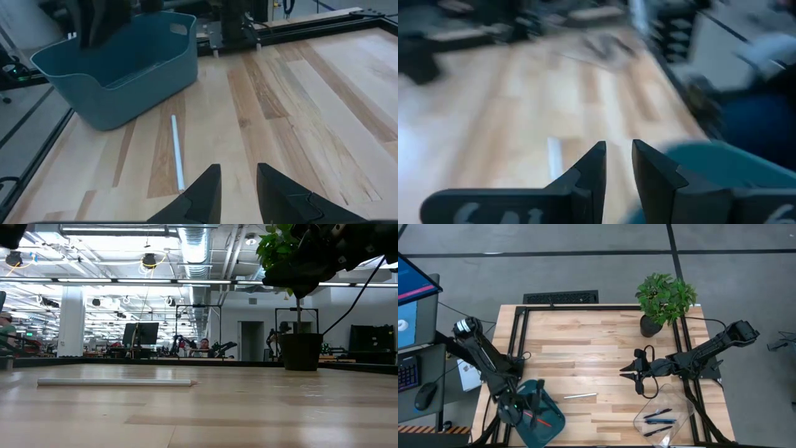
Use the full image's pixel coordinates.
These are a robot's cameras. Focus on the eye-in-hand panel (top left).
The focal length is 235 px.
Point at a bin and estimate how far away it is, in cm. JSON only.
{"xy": [122, 59], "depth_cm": 52.5}
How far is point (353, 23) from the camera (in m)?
0.592
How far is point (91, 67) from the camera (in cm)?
48.7
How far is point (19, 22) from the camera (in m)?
2.845
